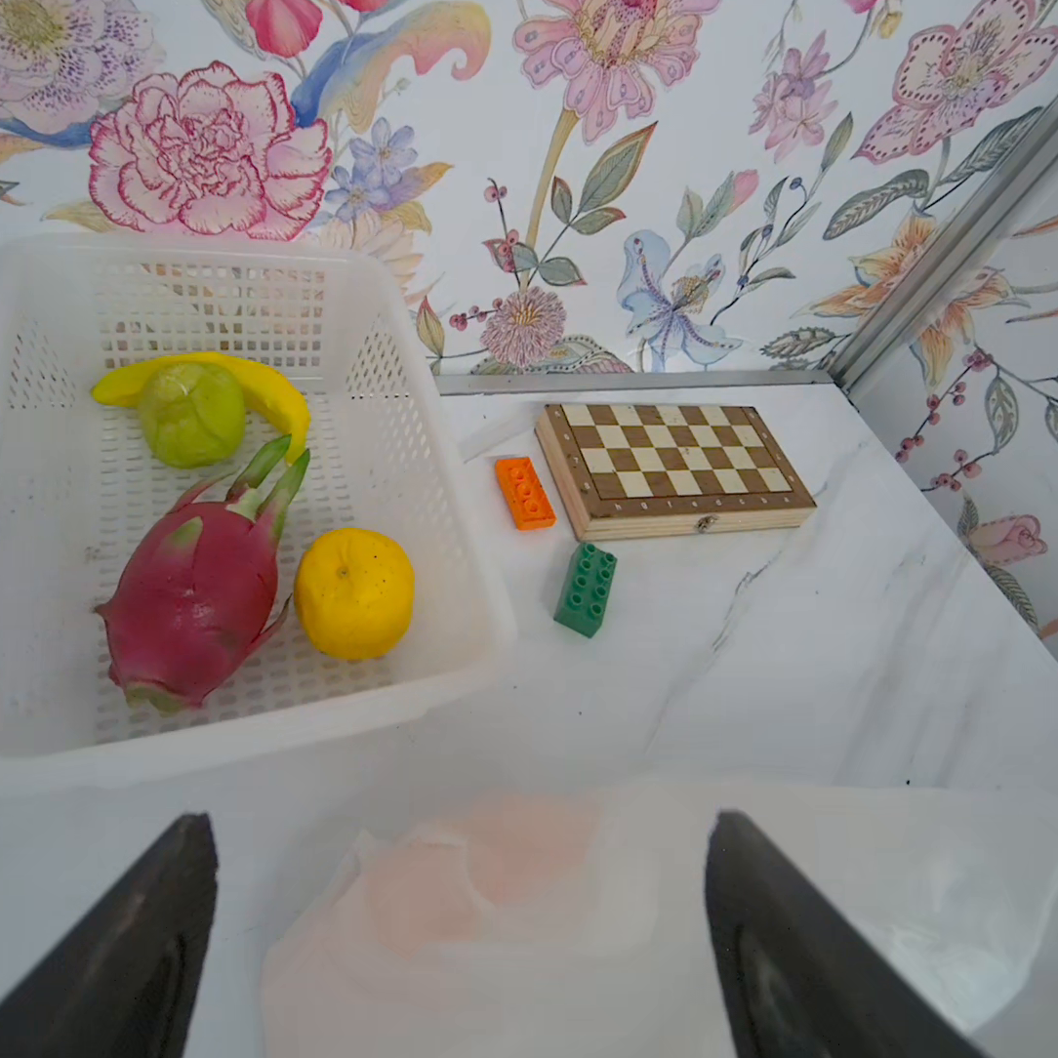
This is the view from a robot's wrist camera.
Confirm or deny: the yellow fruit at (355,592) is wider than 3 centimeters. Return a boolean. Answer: True
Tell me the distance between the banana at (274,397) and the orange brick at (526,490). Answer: 21.2 centimeters
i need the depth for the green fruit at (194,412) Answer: 43.9 centimeters
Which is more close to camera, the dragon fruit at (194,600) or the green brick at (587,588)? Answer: The dragon fruit
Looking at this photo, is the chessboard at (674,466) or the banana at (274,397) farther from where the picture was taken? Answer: The chessboard
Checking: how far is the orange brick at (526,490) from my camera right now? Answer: 54.6 centimeters
